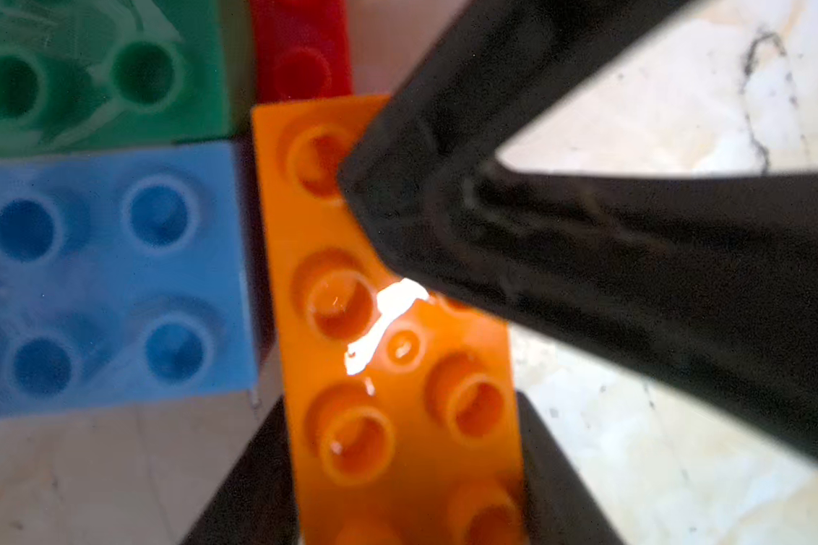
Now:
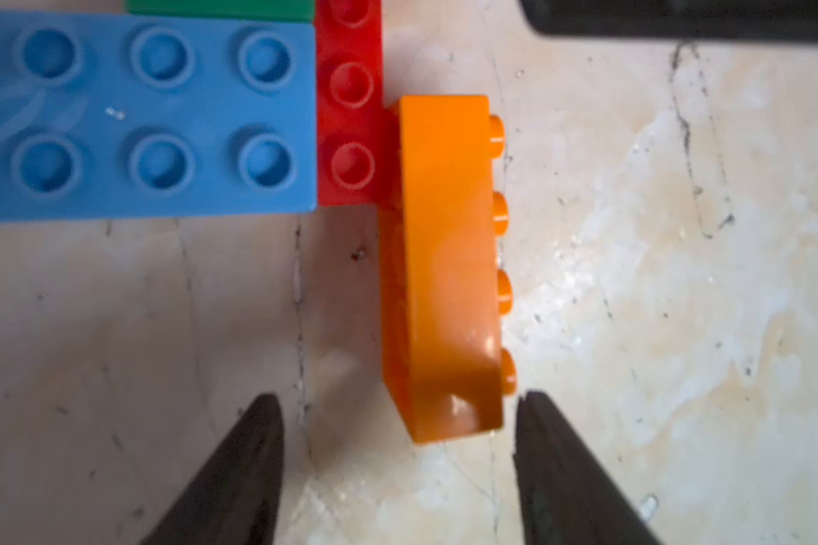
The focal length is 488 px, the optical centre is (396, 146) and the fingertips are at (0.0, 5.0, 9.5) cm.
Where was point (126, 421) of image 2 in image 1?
[82, 535]
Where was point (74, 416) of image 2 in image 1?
[29, 532]
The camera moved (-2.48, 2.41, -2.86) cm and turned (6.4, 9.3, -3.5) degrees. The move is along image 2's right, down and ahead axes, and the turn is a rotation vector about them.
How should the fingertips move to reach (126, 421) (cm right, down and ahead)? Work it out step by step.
In image 1: (82, 535)
Lens distortion: small
With the camera's turn undone = (82, 535) rotated by (-6.4, -9.3, 3.5) degrees = (-125, 674)
Shift in y = 674 - 421 = 253 px
Pixels from centre = 674 - 146 = 528 px
Depth = (focal length * move down - pixels from centre * move ahead) / shift = (488 * 2.41 - 528 * (-2.86)) / 253 = (1176.08 - (-1510.08)) / 253 = 2686.16 / 253 = 10.6 cm
Right of the camera ~ -5.9 cm
Down from the camera ~ 5.6 cm
Offset = (right, down, depth) - fingertips = (-5.9, 5.6, 10.6) - (0.0, 5.0, 9.5) = (-5.9, 0.6, 1.1) cm
Is that point where the fingertips would close? no
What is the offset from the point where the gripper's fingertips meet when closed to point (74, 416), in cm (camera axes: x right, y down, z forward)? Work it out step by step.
In image 1: (29, 532)
Lens distortion: small
With the camera's turn undone = (29, 532) rotated by (-6.4, -9.3, 3.5) degrees = (-203, 677)
Shift in x = -203 - 74 = -277 px
Pixels from centre = -203 - 396 = -599 px
Depth = (focal length * move right - pixels from centre * move ahead) / shift = (488 * (-2.48) - (-599) * (-2.86)) / (-277) = (-1210.24 - 1713.14) / (-277) = -2923.38 / (-277) = 10.6 cm
Right of the camera ~ -7.1 cm
Down from the camera ~ 5.6 cm
Offset = (right, down, depth) - fingertips = (-7.1, 5.6, 10.6) - (0.0, 5.0, 9.5) = (-7.1, 0.6, 1.1) cm
Is that point where the fingertips would close? no
